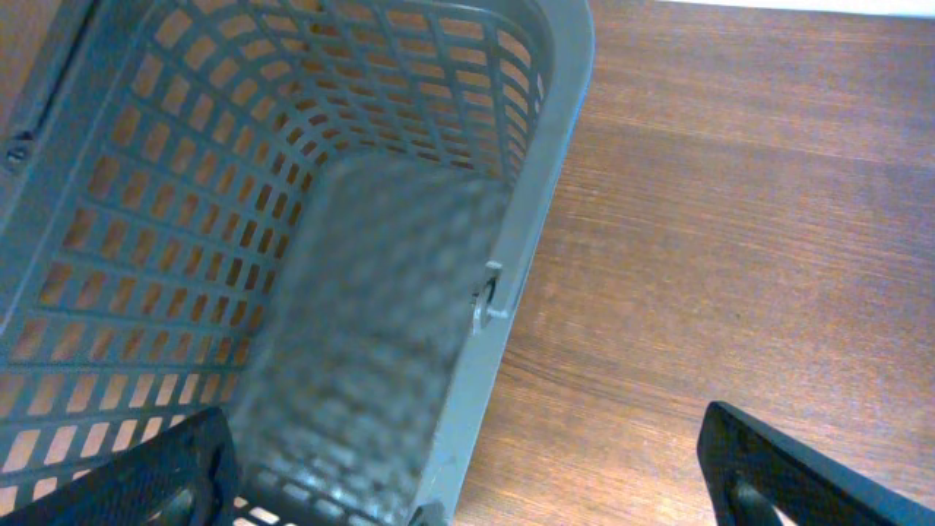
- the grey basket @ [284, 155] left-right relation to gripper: left
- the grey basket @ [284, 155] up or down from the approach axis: down
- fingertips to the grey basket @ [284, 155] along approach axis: 38.3 centimeters
